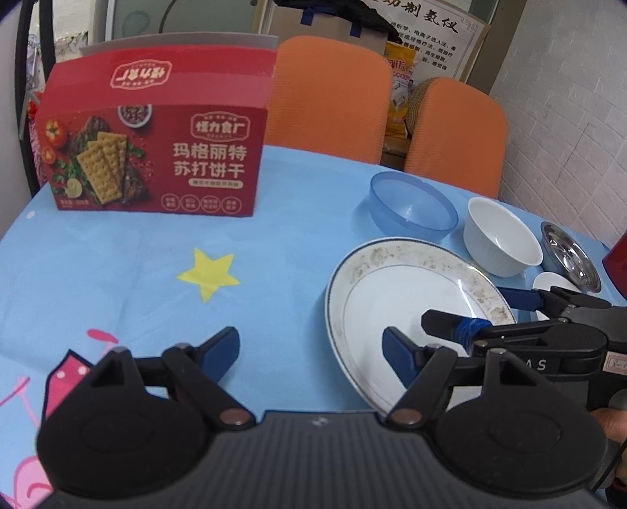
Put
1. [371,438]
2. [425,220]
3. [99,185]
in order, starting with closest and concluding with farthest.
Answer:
[371,438]
[99,185]
[425,220]

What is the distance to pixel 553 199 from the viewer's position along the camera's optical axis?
0.75 metres

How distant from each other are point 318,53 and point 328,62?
38mm

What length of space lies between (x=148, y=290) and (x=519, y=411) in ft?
0.75

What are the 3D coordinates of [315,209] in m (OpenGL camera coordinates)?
(-0.008, 0.054, -0.306)

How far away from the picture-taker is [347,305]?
0.21 meters

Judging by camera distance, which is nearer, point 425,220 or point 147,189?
point 147,189

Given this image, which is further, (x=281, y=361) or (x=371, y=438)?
(x=281, y=361)

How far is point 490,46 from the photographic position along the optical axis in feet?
2.92

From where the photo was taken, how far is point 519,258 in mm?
312

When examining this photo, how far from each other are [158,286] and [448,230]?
259 millimetres

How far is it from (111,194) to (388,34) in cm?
105.4

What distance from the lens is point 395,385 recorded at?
0.18m

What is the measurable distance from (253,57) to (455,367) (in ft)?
0.81

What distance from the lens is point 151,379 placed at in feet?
0.27

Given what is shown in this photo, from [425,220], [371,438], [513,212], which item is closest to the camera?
[371,438]

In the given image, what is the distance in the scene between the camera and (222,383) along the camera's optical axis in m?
0.16

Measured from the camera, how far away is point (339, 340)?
17.5cm

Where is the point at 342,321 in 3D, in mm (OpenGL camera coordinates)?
(14, -42, -201)

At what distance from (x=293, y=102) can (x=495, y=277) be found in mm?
662

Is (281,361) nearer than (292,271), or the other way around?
(281,361)

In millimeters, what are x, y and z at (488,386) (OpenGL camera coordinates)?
(47, -36, -67)

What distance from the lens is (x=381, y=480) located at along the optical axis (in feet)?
0.14
